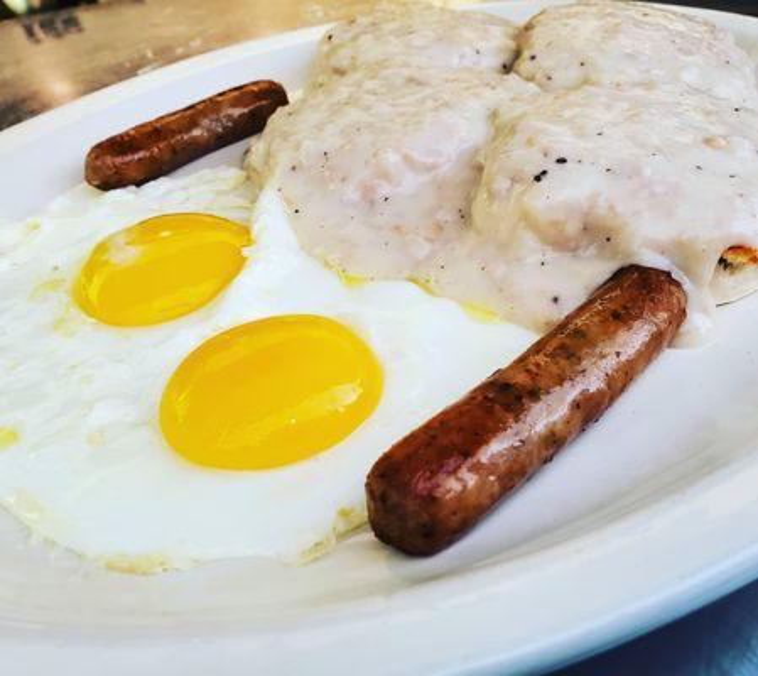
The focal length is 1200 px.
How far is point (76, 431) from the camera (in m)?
0.27
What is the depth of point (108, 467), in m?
0.26
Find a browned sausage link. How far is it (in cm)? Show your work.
Pixel: (522, 414)
Endpoints: (377, 536), (677, 283)
Size in pixels = sqrt((677 - 377)^2 + (536 - 283)^2) = 392 px
Actual size: about 7.8 cm
Depth = focal length * actual size / size in pixels = 1200 * 7.8 / 392 = 23.9 cm
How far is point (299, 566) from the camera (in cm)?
23.7
